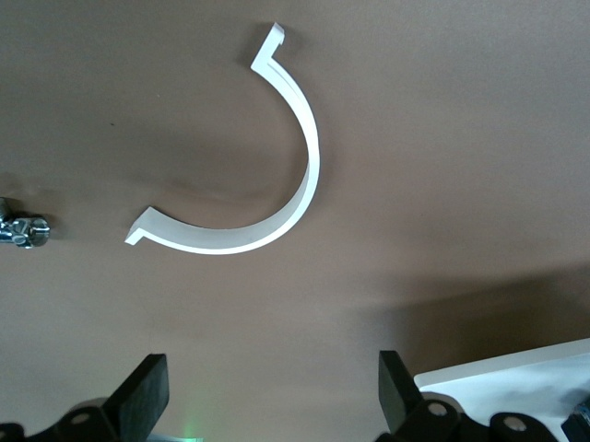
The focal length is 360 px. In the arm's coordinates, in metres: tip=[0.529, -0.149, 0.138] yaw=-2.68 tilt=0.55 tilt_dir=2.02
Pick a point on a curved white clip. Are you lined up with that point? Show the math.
Curved white clip: at (312, 168)
Where the gripper would land: (283, 195)
Offset right in the picture: about 0.022 m
Offset up in the picture: about 0.033 m
Picture right, in the arm's axes = (cos(yaw), sin(yaw)) = (cos(-2.68), sin(-2.68)) = (-0.895, -0.445)
Picture up, in the arm's axes = (-sin(yaw), cos(yaw)) = (0.445, -0.895)
Move = offset right * picture right + offset up * picture up = 0.022 * (-0.895, -0.445) + 0.033 * (0.445, -0.895) = (-0.005, -0.039) m
Goal = tip + move = (0.529, -0.149) + (-0.005, -0.039) = (0.524, -0.188) m
Distance to move = sqrt((-0.005)^2 + (-0.039)^2) = 0.039 m
Lined up (within 0.02 m)? 0.039 >= 0.02, so no
